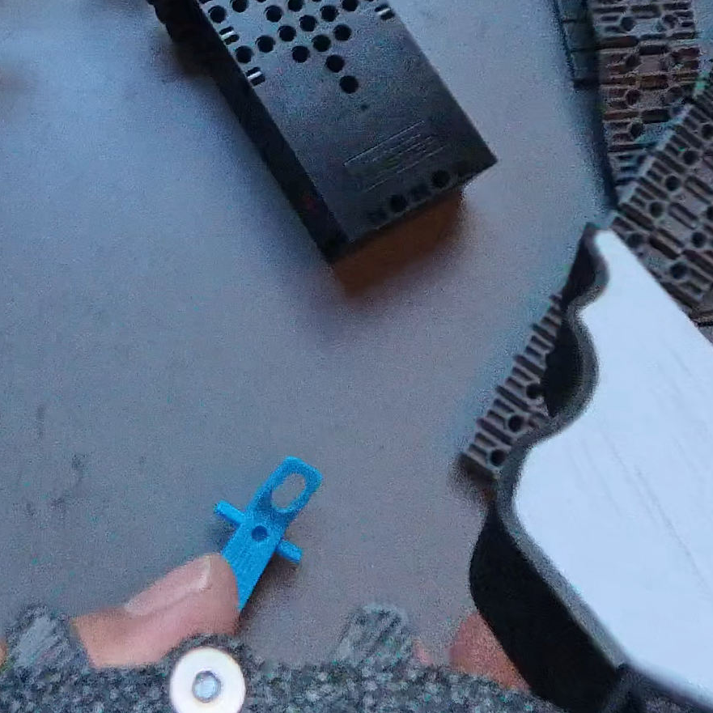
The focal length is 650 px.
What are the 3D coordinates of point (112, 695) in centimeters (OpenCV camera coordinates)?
(-2.0, 2.6, 5.2)

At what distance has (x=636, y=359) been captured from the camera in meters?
0.103

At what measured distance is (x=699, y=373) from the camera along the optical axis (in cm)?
10.3

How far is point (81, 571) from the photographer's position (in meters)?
0.187

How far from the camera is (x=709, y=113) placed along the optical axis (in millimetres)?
244

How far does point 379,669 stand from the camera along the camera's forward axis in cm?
6.2

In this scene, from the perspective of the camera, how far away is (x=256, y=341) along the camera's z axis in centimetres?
20.8

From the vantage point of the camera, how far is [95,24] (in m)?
0.200

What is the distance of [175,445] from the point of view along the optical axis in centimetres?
19.8

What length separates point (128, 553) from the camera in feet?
0.627
